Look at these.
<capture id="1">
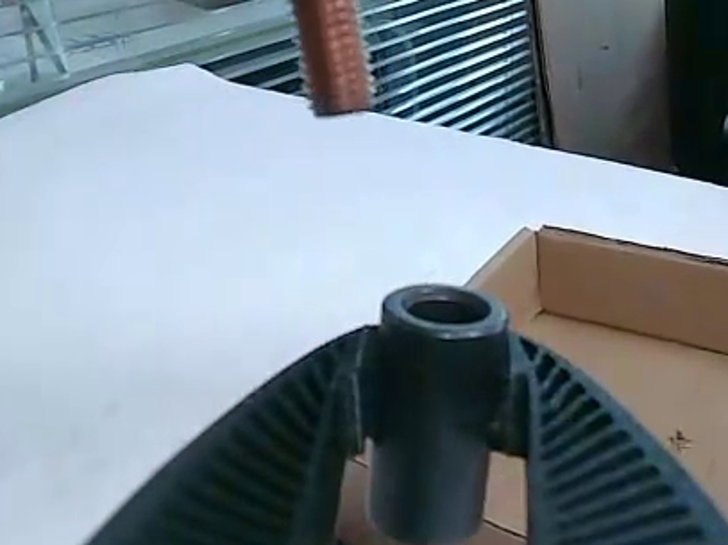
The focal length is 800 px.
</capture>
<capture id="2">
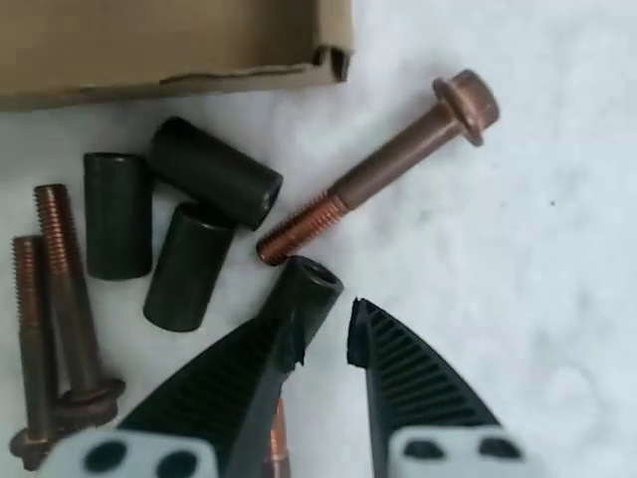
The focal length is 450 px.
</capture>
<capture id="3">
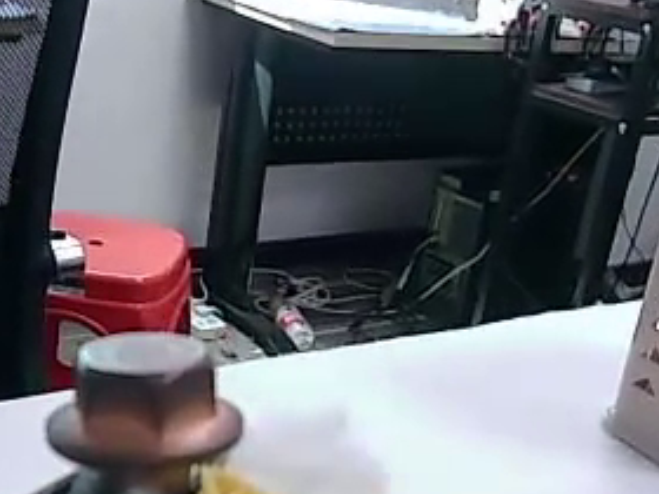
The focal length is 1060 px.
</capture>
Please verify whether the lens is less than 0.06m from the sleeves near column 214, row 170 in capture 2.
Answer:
no
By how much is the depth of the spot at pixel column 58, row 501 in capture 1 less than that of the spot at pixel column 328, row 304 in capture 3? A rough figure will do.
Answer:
1.99m
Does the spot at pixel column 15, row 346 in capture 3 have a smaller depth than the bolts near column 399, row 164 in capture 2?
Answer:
no
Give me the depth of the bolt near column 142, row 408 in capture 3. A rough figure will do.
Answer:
approximately 0.11m
